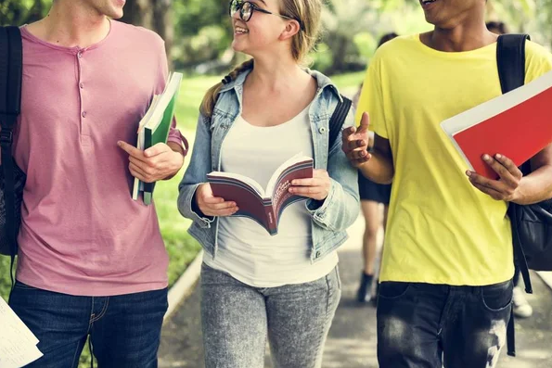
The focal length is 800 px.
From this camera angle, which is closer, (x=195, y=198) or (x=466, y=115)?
(x=466, y=115)

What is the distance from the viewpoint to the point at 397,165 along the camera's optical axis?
3361mm

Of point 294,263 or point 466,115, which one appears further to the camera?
point 294,263

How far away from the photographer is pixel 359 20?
37806mm

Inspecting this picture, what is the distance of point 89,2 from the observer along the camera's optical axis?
10.3 feet

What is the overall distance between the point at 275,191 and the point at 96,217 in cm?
77

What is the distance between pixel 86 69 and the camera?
3.13 m

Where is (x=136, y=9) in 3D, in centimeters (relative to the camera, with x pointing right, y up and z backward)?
(-148, 185, -850)

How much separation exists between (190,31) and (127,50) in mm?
42961

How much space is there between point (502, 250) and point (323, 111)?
0.92 m

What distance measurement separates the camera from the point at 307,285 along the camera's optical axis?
131 inches

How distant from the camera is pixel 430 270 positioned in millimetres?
3215

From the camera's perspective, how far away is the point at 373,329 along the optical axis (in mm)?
6321

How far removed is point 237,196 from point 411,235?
770 mm

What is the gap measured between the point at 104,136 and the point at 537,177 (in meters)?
1.68

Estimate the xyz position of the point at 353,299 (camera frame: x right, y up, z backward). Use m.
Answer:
(0.69, -1.02, -7.07)

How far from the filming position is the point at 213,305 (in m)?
3.36

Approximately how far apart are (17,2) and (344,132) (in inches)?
177

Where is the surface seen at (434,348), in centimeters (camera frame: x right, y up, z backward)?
(65, -68, -329)

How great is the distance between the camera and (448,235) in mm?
3211
